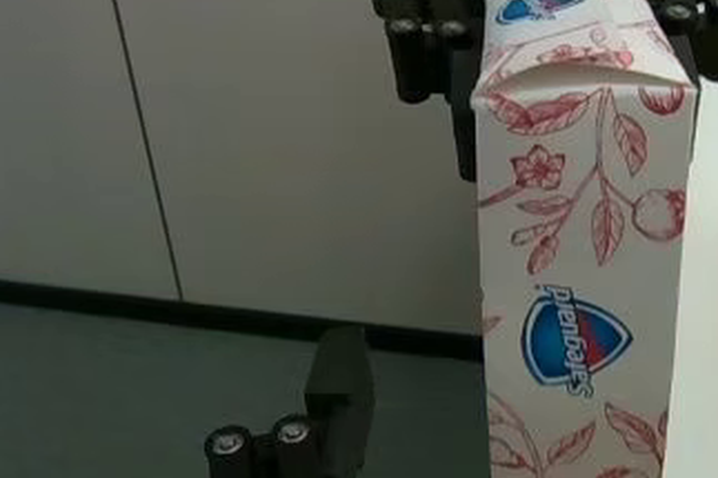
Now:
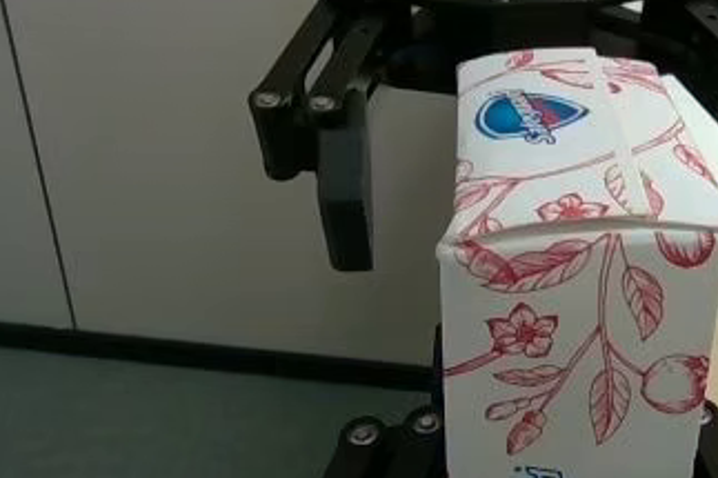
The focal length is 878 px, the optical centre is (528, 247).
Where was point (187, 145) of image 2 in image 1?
[282, 122]
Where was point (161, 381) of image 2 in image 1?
[260, 350]
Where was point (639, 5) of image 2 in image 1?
out of view
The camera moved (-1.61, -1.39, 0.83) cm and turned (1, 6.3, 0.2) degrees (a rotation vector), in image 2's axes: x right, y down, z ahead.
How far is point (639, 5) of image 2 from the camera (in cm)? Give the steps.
Match in image 1: out of view, so can't triangulate
Estimated depth ≈ 19.4 cm
